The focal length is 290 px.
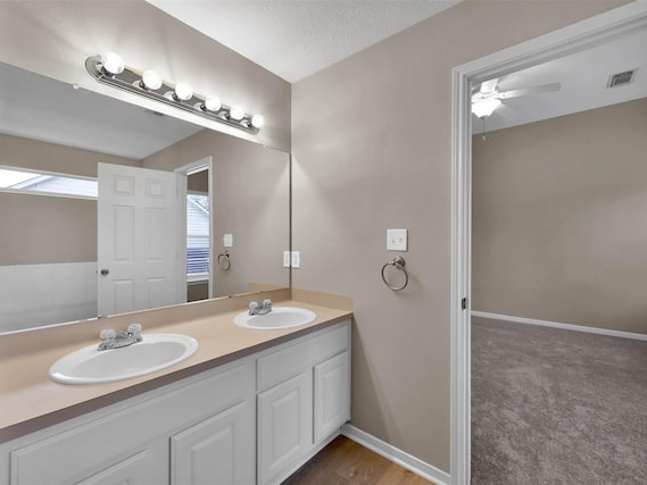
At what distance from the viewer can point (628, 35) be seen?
1.11 m

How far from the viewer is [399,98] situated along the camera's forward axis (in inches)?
64.8

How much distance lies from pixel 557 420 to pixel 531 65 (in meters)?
2.20

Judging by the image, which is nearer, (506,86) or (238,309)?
(238,309)

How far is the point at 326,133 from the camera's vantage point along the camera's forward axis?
198 centimetres

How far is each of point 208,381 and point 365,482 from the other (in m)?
1.05

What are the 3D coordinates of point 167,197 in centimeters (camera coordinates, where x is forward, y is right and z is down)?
(163, -86, -25)

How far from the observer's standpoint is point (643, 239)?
10.8 feet

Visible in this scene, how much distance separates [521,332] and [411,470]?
2.98m

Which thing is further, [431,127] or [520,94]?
[520,94]

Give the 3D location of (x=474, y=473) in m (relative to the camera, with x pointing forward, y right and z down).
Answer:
(1.54, 0.81, 1.23)

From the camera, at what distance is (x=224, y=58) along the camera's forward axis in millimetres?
1813

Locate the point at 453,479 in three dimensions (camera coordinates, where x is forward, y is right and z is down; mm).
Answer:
(1442, 647, 1185)

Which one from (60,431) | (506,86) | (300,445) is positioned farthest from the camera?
(506,86)

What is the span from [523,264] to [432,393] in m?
3.46

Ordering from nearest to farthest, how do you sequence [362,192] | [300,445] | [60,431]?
[60,431]
[300,445]
[362,192]

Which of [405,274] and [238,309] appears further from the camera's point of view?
[238,309]

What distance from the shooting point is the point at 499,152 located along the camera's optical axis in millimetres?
4281

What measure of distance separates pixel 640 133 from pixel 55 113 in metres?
5.29

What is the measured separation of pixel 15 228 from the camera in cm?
118

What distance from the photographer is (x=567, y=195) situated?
3750 millimetres

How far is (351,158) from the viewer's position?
1.84 metres

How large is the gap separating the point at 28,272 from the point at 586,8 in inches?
97.5
